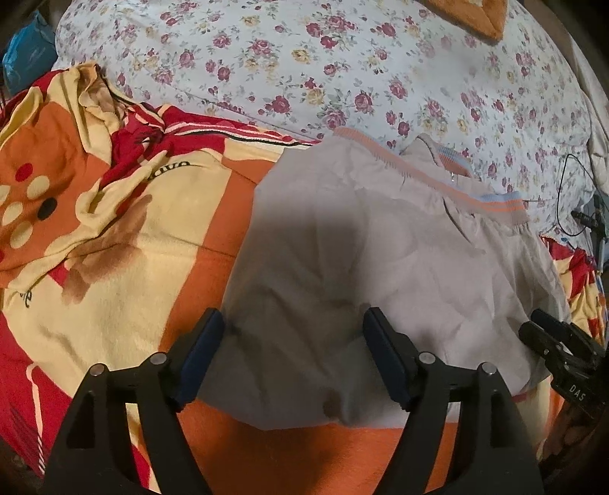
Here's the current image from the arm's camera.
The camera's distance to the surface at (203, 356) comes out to 3.2 in.
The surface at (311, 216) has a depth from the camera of 5.6 in.
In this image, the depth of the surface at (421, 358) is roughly 2.7 in.
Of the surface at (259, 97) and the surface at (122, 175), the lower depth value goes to the surface at (122, 175).
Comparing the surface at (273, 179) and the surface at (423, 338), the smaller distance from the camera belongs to the surface at (423, 338).
